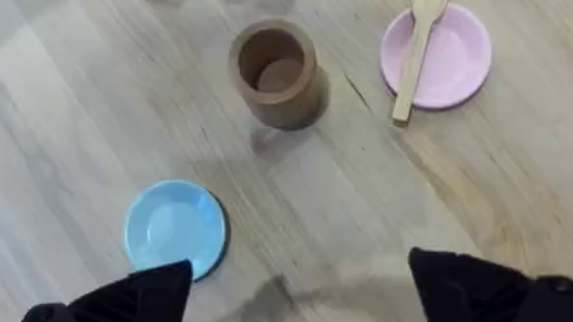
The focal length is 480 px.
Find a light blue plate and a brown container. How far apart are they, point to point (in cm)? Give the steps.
Light blue plate: pixel (175, 227), depth ≈ 36.5 cm
Brown container: pixel (279, 77), depth ≈ 36.5 cm
Offset across the image ≈ 14.0 cm
Depth offset = 36.5 − 36.5 = 0.0 cm
Total distance = √(offset across the image² + depth offset²) = √(14.0² + 0.0²) = 14.0 cm
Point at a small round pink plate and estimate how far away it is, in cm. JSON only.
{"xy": [457, 56], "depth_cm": 34.9}
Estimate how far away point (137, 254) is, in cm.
36.3
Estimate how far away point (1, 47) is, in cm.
39.8
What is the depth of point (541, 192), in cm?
33.9
